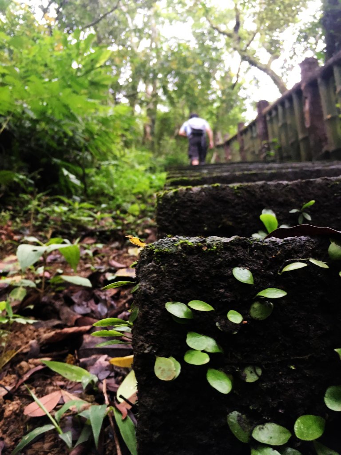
Input: How far does the railing post seen at (x=313, y=109) extend at its longest? Reply in plain English.
Output: The longest visible dimension of the railing post seen at (x=313, y=109) is 1.06 m.
Input: Can I get the width of the railing post seen at (x=313, y=109)? Reply in plain English.
Output: The physical width of the railing post seen at (x=313, y=109) comes out to 0.19 m.
Input: What's the distance from my viewpoint to the railing post seen at (x=313, y=109)? Reply in plain English.
Output: The railing post seen at (x=313, y=109) sits 4.08 m from the camera.
